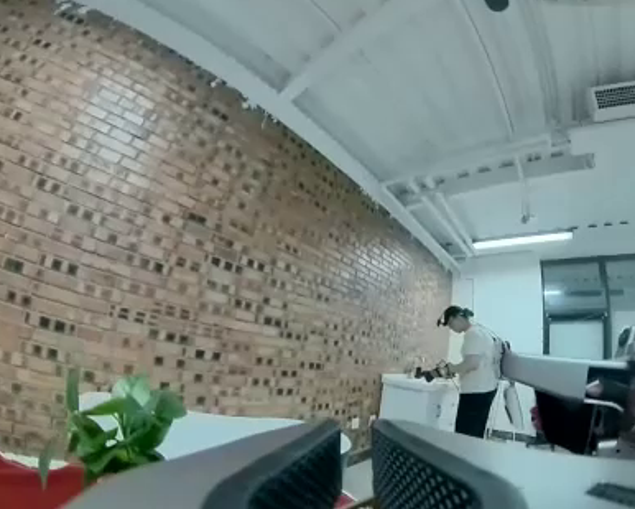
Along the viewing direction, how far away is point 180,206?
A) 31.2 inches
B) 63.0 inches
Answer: B)
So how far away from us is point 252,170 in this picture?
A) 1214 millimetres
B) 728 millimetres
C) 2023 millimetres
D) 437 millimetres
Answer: C)
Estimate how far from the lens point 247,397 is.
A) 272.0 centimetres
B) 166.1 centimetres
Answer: B)
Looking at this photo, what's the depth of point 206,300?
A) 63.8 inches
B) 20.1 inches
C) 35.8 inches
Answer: A)
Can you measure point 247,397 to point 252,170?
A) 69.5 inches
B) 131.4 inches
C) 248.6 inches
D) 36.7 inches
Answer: A)
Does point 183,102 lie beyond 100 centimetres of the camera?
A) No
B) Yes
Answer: B)
